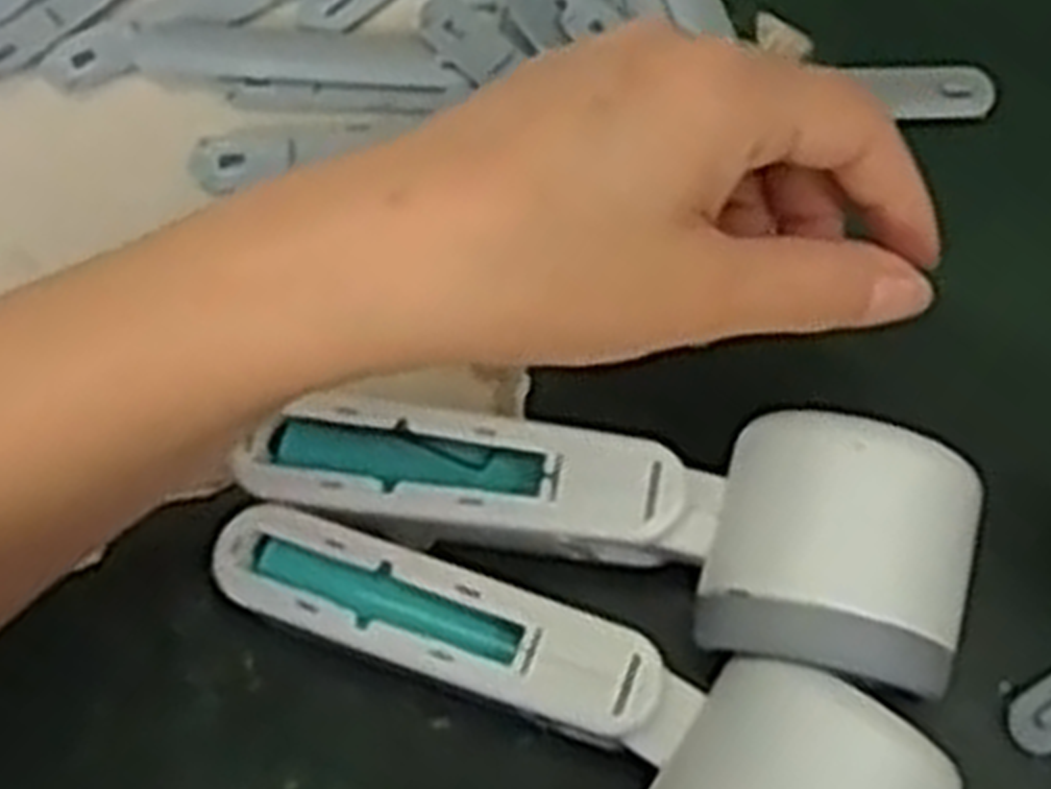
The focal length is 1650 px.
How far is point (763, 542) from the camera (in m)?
0.356
